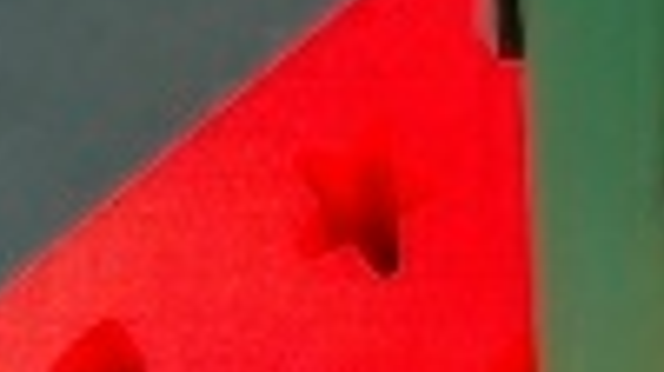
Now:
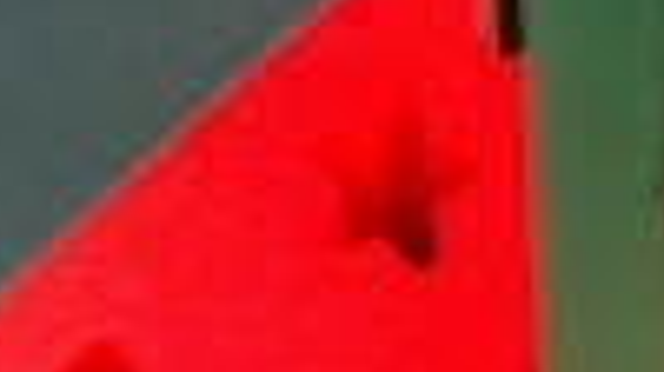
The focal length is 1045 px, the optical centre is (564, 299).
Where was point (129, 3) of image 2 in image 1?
out of view
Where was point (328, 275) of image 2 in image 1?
[306, 275]
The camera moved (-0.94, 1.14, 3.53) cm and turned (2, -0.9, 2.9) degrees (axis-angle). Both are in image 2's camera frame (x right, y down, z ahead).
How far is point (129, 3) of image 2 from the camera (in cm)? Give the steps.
In image 1: out of view, so can't triangulate
Depth by eye: about 31.5 cm
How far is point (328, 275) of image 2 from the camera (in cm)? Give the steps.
In image 1: (306, 275)
Lens distortion: small
Without the rotation = (306, 275) rotated by (-2, 0.9, -2.9) degrees = (323, 324)
Parallax in y = 324 - 275 = 49 px
Pixels from centre = 324 - 299 = 25 px
Depth = (focal length * move down - pixels from centre * move ahead) / parallax = (1045 * 1.14 - 25 * 3.53) / 49 = (1191.3 - 88.25) / 49 = 1103.05 / 49 = 22.5 cm
